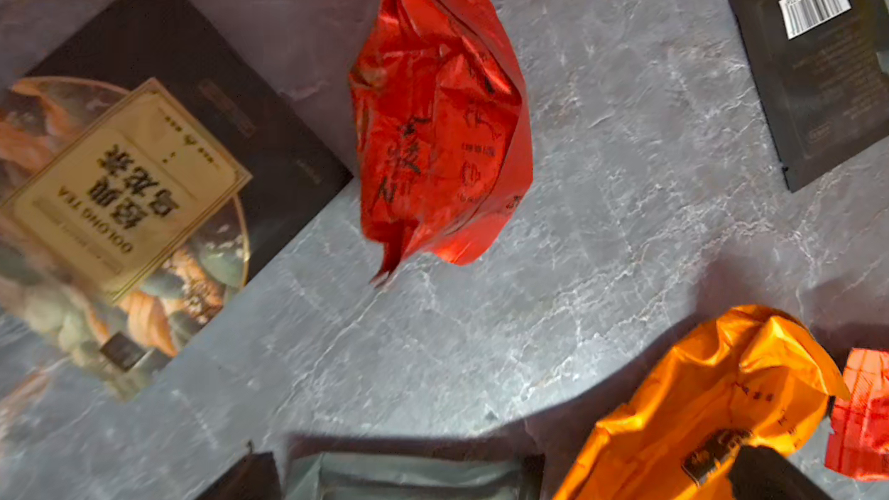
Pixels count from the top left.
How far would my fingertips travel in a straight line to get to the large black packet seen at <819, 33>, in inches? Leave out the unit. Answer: 8.6
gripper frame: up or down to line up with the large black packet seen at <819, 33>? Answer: up
